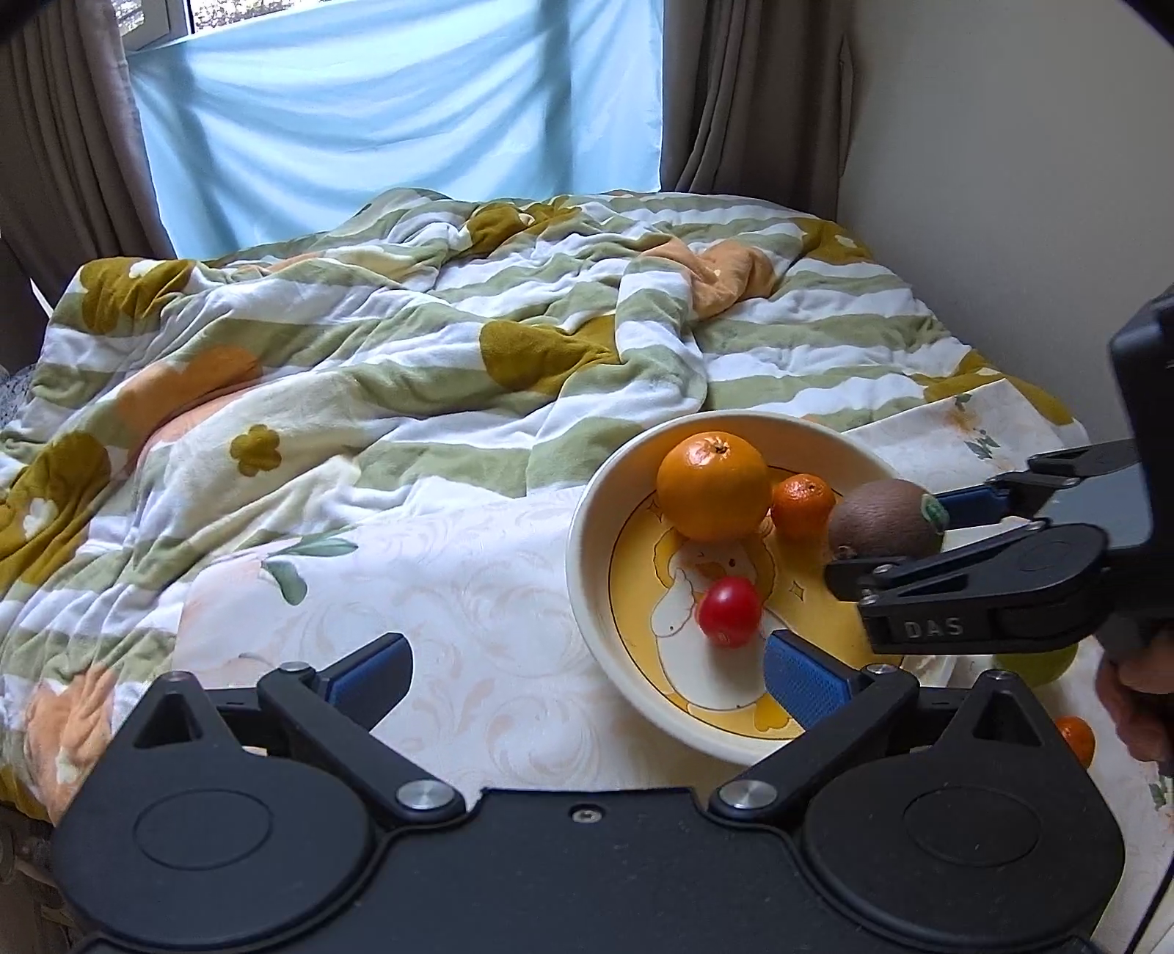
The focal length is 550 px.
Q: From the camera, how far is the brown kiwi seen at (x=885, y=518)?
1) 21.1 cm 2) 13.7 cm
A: 1
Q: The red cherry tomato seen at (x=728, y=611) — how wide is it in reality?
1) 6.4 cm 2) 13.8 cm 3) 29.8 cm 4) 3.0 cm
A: 4
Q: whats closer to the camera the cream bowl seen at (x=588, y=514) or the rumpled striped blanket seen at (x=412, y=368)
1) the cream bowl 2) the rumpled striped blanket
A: 1
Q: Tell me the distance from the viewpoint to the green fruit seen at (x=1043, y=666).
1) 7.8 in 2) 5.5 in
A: 1
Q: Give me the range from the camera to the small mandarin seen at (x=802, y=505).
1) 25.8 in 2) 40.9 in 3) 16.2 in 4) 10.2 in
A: 4
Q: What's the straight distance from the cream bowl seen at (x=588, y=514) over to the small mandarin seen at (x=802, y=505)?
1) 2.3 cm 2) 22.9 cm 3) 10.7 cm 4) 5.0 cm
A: 3
